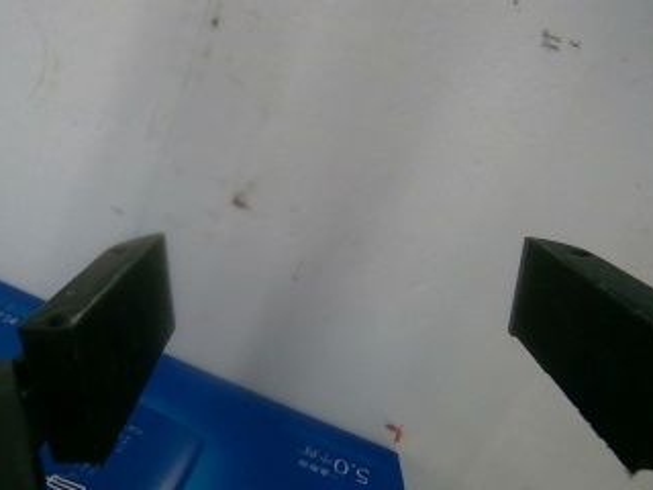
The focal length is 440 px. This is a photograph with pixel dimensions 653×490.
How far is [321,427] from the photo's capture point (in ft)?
0.695

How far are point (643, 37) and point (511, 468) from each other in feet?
0.656

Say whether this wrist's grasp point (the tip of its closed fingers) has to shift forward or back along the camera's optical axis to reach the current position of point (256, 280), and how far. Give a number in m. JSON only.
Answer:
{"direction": "forward", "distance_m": 0.091}

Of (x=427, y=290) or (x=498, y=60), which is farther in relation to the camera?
(x=427, y=290)

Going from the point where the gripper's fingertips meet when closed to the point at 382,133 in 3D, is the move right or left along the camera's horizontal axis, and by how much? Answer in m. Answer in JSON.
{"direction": "right", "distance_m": 0.021}

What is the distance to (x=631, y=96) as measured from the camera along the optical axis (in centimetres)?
18.7

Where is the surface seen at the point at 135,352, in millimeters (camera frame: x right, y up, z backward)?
(-37, -21, -84)

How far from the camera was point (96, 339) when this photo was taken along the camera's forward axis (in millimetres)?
70

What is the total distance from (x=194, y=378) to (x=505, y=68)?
0.192m

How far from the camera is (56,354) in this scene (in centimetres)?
6.4

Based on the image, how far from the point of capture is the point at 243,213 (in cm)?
19.8

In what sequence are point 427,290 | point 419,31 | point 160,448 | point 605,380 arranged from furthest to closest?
point 427,290, point 419,31, point 160,448, point 605,380

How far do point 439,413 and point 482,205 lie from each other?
10.2cm

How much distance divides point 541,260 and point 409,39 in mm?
124

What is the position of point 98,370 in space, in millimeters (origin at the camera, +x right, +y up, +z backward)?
(-38, -21, -70)

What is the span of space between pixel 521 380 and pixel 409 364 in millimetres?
53

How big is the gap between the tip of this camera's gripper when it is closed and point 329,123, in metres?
0.096

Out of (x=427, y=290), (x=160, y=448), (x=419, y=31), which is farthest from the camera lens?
(x=427, y=290)

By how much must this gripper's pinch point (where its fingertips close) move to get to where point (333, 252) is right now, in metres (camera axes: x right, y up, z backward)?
(0.001, 0.004, -0.088)

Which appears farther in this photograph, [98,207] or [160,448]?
[98,207]

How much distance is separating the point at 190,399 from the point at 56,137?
132mm

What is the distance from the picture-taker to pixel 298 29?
182 mm

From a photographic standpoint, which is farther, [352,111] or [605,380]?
[352,111]

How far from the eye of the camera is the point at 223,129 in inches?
7.50

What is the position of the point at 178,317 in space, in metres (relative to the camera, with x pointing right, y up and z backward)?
(-0.071, -0.035, -0.209)

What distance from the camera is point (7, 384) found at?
5.9 centimetres

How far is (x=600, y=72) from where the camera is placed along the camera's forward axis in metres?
0.185
